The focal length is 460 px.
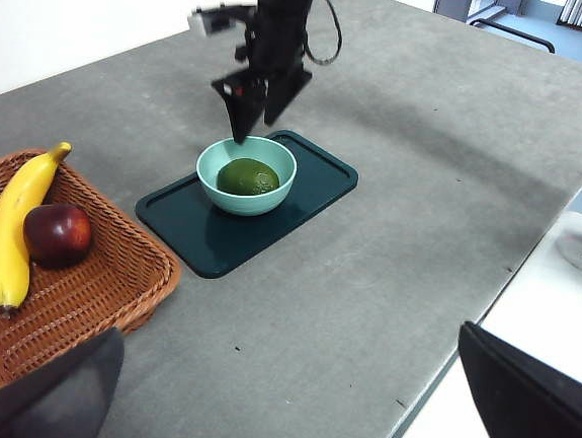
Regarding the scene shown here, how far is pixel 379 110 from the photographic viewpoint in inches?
30.43

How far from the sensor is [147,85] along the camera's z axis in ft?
2.639

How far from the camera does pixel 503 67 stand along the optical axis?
90.0 centimetres

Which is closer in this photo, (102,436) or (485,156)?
(102,436)

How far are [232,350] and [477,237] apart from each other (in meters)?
0.327

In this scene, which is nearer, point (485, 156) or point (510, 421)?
point (510, 421)

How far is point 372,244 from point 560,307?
0.685 ft

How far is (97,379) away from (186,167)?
1.833 feet

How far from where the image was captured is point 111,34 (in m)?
0.868

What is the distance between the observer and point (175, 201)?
590mm

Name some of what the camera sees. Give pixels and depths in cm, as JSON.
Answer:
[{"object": "olive-green avocado", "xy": [246, 176], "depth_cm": 56.1}]

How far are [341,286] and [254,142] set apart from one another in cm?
22.5

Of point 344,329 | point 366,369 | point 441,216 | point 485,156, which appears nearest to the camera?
point 366,369

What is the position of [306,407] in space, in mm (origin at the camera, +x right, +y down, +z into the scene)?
(13, 167, 407)

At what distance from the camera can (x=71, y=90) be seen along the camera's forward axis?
2.573ft

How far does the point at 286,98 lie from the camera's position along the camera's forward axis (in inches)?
22.67

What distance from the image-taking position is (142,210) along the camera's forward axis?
573mm

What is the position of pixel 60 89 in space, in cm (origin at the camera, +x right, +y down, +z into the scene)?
(-39.0, -21.8, 78.6)
